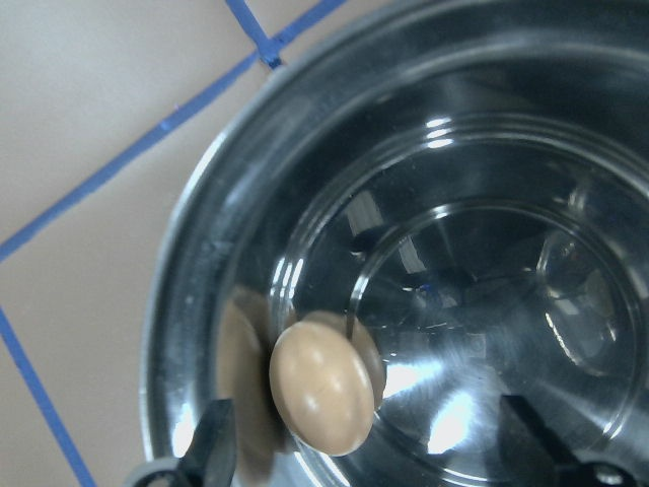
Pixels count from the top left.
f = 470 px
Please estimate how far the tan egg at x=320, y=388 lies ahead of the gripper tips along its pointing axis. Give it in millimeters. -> 40 mm
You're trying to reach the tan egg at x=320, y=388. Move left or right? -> Left
